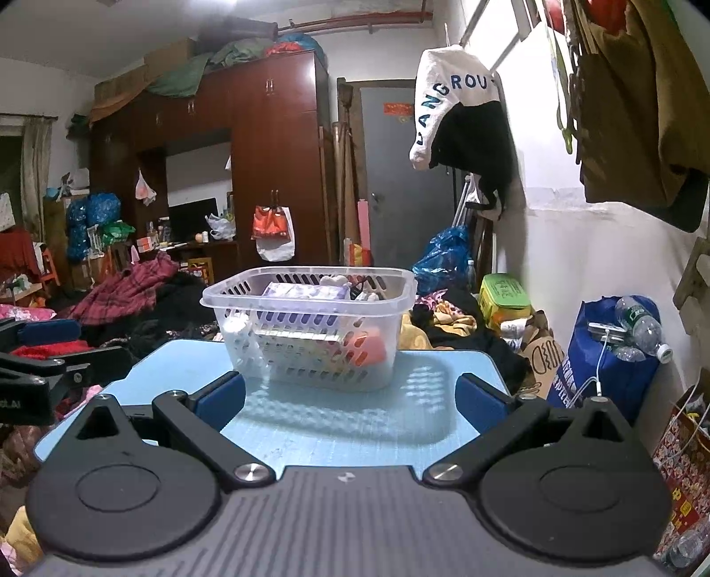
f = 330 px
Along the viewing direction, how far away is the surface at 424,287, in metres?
about 1.665 m

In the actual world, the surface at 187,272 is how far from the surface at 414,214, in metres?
about 1.899 m

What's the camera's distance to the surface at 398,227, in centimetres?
about 275.4 cm

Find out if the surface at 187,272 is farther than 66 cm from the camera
yep

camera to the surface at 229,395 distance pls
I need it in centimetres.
about 11.0 cm

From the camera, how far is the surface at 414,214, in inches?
about 106.8 in

